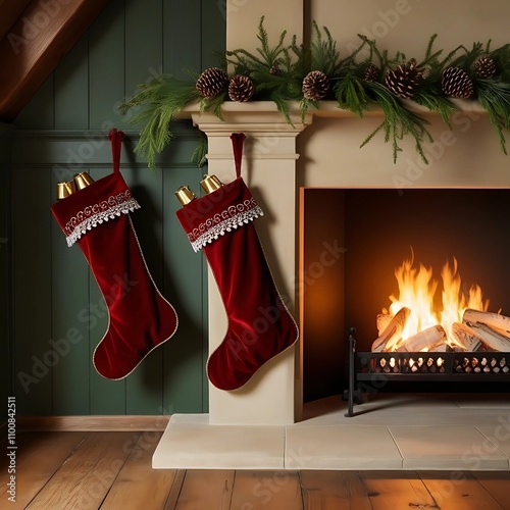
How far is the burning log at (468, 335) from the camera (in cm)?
287.7
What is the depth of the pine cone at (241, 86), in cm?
251.2
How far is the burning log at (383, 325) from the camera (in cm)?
299.4
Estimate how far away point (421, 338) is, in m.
2.85
